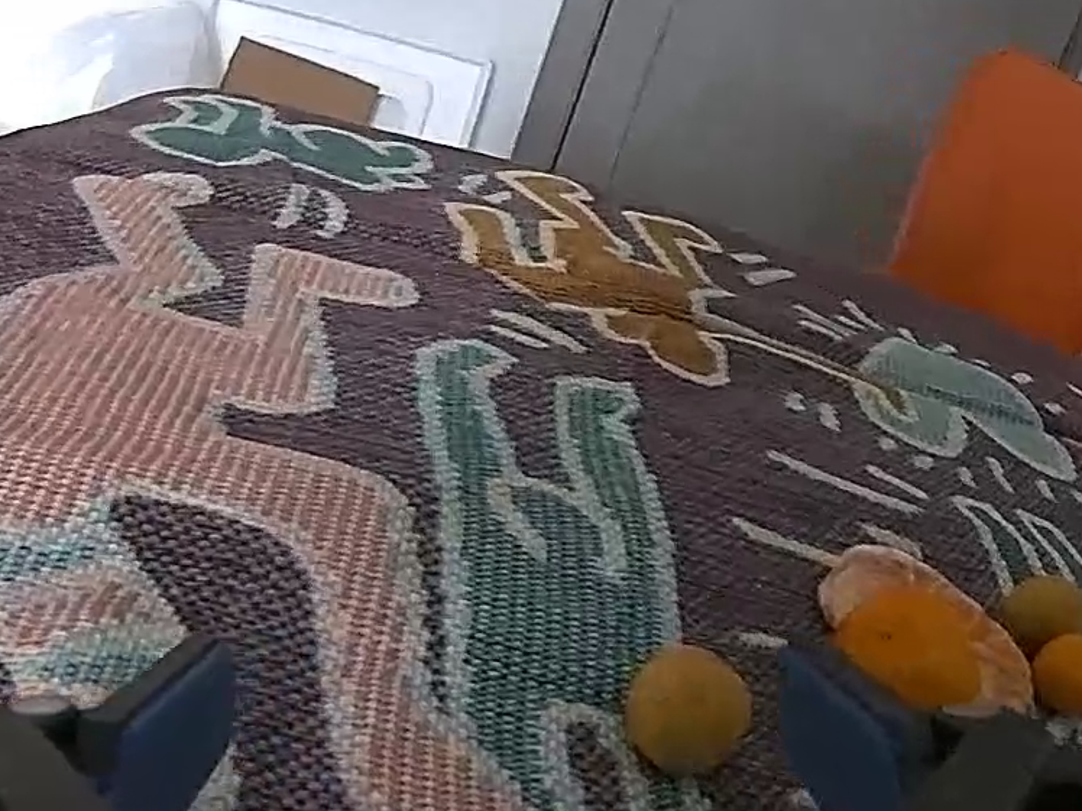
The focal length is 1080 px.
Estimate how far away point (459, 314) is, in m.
0.369
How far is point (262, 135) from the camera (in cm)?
46.5
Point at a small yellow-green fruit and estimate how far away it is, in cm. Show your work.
Location: (686, 700)
Opposite edges: (641, 755), (729, 667)
Span in the image = sqrt((729 - 641)^2 + (755 - 667)^2) = 124 px
Real span ≈ 2.5 cm
Distance from the camera = focal length * real span / span in the image = 1080 * 2.5 / 124 = 21.8 cm
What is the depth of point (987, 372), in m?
0.477
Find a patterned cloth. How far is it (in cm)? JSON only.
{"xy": [446, 432], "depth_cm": 29.7}
